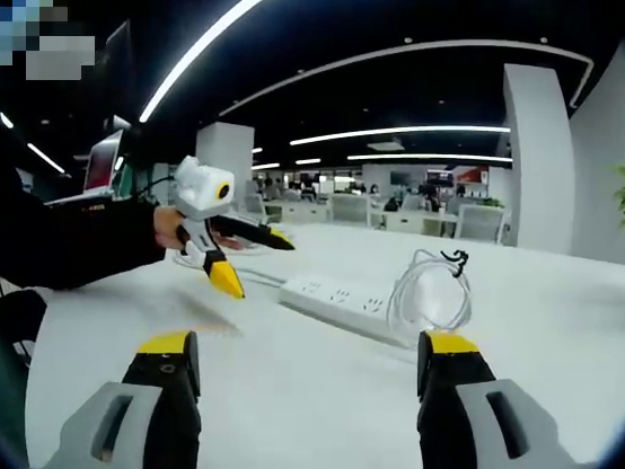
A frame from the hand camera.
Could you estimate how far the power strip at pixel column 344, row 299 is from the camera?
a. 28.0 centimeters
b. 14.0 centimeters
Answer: a
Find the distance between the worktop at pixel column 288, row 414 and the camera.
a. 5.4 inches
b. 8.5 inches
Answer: a
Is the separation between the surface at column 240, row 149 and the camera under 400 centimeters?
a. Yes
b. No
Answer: b
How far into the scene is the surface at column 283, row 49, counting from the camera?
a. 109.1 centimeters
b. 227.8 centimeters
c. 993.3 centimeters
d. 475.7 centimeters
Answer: b
